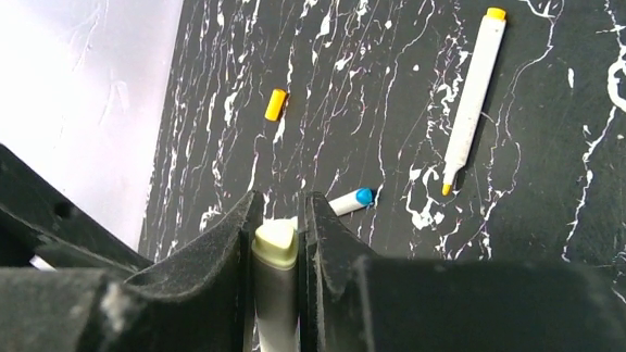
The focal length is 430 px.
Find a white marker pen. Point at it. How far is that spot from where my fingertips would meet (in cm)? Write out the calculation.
Where the fingertips would meet: pixel (281, 197), depth: about 14.9 cm
White marker pen: pixel (489, 39), depth: about 24.5 cm
Ahead = object depth - fingertip depth = 24.5 - 14.9 = 9.6 cm
Right of the fingertips: about 11.4 cm
Down from the fingertips: about -8.0 cm
Distance = sqrt(ahead^2 + right^2 + down^2) = sqrt(9.6^2 + 11.4^2 + (-8.0)^2) = 16.9 cm
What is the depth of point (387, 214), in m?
0.300
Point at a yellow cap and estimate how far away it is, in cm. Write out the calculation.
Pixel: (274, 110)
Edge pixels: (270, 119), (281, 89)
Apparent size = sqrt((281 - 270)^2 + (119 - 89)^2) = 32 px
Real size: about 3.1 cm
Distance = focal length * real size / apparent size = 430 * 3.1 / 32 = 41.7 cm
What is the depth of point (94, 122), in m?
0.703
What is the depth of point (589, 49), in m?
0.209
